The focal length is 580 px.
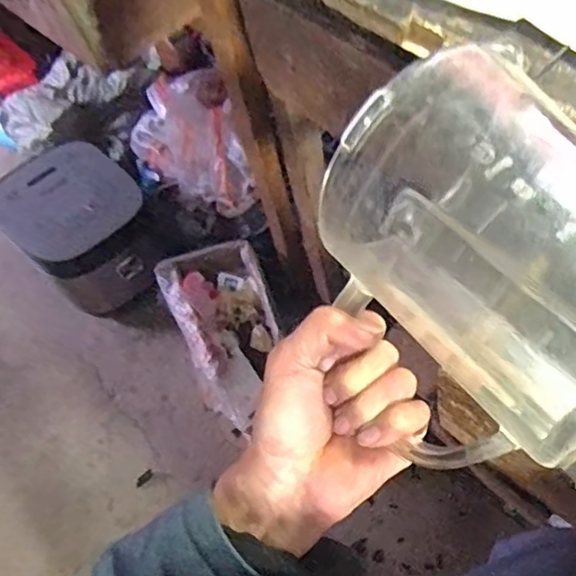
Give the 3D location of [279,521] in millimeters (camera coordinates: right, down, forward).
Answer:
(-5, 130, 313)

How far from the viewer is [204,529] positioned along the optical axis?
324 millimetres

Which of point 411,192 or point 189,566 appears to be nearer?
point 411,192

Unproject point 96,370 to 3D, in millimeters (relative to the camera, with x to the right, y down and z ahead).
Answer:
(-410, 192, 1376)

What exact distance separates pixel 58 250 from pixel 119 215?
133 millimetres

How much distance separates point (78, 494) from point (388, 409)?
103.9 cm

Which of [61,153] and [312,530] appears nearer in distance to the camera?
[312,530]

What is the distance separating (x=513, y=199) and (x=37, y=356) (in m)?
1.31

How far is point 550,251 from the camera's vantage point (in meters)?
0.22

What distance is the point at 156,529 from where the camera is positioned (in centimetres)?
34.8

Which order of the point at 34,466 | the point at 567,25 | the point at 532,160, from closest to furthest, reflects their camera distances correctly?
the point at 532,160, the point at 567,25, the point at 34,466

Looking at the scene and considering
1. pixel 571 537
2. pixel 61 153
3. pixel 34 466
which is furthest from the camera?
pixel 61 153

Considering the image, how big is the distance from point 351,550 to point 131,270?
0.73 meters

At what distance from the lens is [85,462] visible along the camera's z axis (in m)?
1.19

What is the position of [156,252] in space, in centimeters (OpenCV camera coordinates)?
(-26.5, -6.2, 134.3)

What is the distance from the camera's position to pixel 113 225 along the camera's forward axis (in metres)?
1.27

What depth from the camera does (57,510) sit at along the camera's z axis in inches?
45.94

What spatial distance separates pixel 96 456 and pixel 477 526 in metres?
0.76

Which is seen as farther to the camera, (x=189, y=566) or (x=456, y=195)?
(x=189, y=566)

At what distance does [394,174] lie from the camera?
0.853ft

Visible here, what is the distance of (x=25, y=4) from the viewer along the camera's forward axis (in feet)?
2.92

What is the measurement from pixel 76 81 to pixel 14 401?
0.70 m

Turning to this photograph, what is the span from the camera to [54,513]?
46.01 inches
